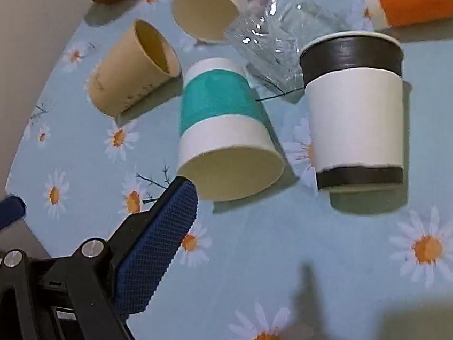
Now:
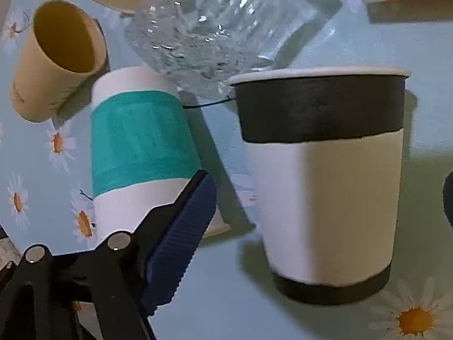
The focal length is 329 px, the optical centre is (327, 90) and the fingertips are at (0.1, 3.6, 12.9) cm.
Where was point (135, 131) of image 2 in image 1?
[226, 89]
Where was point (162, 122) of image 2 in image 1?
[244, 89]
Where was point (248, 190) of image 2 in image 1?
[295, 152]
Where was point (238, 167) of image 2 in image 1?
[288, 137]
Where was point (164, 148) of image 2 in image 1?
[245, 102]
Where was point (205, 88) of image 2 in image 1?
[275, 72]
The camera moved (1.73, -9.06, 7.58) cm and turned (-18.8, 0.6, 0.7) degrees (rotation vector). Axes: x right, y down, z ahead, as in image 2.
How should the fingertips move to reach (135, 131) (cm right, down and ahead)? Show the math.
In image 1: (226, 89)
Lens distortion: large, but it mostly cancels out here
Corrected for the turn = (226, 89) rotated by (18.8, -0.6, -0.7) degrees = (216, -22)
Disparity in y = -22 - 131 = -153 px
Pixels from centre = -22 - 90 = -112 px
Depth = (focal length * move down - pixels from centre * move ahead) / disparity = (329 * (-9.06) - (-112) * 7.58) / (-153) = (-2980.74 - (-848.96)) / (-153) = -2131.78 / (-153) = 13.9 cm
Right of the camera ≈ -9.3 cm
Down from the camera ≈ 2.0 cm
From the fingertips = (right, down, depth) - fingertips = (-9.3, 2.0, 13.9) - (0.1, 3.6, 12.9) = (-9.4, -1.6, 1.0) cm
Is that point where the fingertips would close? no
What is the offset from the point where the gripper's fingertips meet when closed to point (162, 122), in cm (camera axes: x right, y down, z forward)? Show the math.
In image 1: (244, 89)
Lens distortion: large, but it mostly cancels out here
Corrected for the turn = (244, 89) rotated by (18.8, -0.6, -0.7) degrees = (235, -22)
Disparity in y = -22 - 122 = -144 px
Pixels from centre = -22 - 90 = -112 px
Depth = (focal length * move down - pixels from centre * move ahead) / disparity = (329 * (-9.06) - (-112) * 7.58) / (-144) = (-2980.74 - (-848.96)) / (-144) = -2131.78 / (-144) = 14.8 cm
Right of the camera ≈ -8.2 cm
Down from the camera ≈ 1.6 cm
From the fingertips = (right, down, depth) - fingertips = (-8.2, 1.6, 14.8) - (0.1, 3.6, 12.9) = (-8.3, -2.0, 1.9) cm
Is that point where the fingertips would close? no
